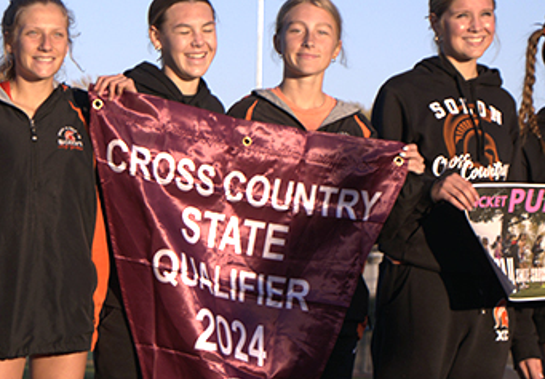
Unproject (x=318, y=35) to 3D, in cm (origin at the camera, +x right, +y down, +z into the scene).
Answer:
(18, -59, 440)

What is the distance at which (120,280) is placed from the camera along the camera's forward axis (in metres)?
4.09

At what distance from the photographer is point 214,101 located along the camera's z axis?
4455 millimetres

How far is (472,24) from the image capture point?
4.62m

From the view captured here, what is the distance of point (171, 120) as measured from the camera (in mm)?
4231

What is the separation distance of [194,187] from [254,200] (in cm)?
23

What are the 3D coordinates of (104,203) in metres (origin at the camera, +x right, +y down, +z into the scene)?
(-0.62, 0.05, 4.16)

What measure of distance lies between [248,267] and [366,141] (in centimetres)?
65

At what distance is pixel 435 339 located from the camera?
4.38m

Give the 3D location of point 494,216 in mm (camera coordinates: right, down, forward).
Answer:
(850, 106, 4397)

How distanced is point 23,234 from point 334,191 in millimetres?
1182

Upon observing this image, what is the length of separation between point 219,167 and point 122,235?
449mm

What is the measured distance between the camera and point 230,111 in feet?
14.4

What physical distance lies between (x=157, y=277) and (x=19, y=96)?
834mm

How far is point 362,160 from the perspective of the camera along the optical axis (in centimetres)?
429

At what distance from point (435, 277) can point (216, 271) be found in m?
0.89

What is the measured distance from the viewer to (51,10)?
4177 millimetres

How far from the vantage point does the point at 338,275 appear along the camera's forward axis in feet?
14.0
